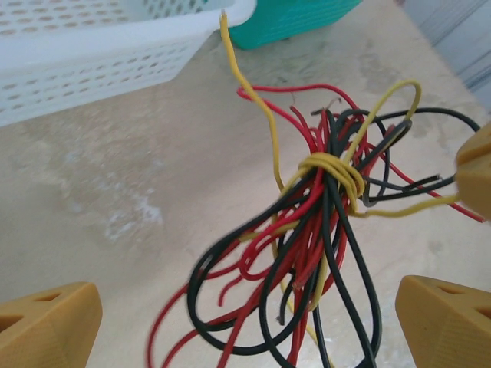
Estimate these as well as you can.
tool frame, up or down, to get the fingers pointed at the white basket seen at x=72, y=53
Shift up.
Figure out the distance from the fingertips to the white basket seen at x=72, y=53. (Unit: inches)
About 5.4 inches.
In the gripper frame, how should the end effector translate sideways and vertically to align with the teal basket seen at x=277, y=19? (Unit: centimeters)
You'd move 3.1 centimeters to the right and 8.7 centimeters up.
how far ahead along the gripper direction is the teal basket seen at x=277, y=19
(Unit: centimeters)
The teal basket seen at x=277, y=19 is 25.9 centimeters ahead.
